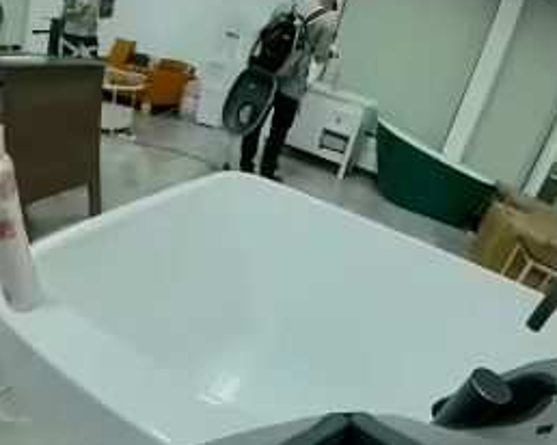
- From this vantage point, how far off is point 178,143 (feet)?
- ~10.5ft
- Does point 91,392 or point 450,11 sit farther from the camera?
- Point 450,11
- Find the depth of point 173,57. [feet]
- ~14.2ft
- Point 260,240 from point 450,11, distance (feet)?
- ~11.1ft
- Guess how far point 460,55 is from the lens. [feet]
- ~9.5ft
